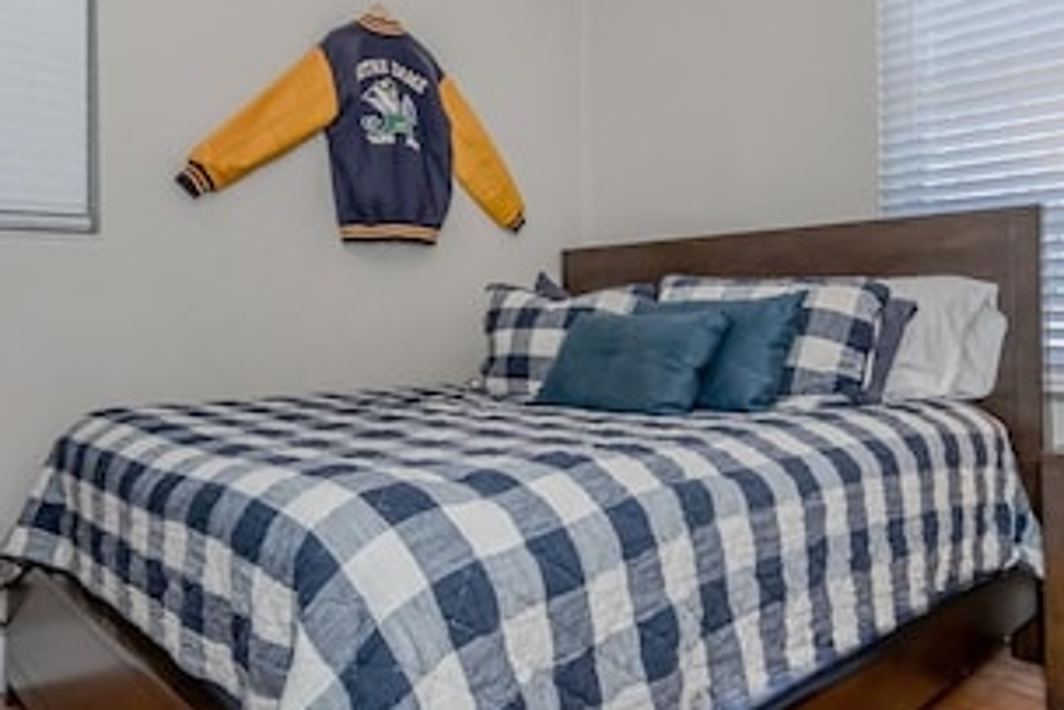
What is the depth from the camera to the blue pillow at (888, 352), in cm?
229.5
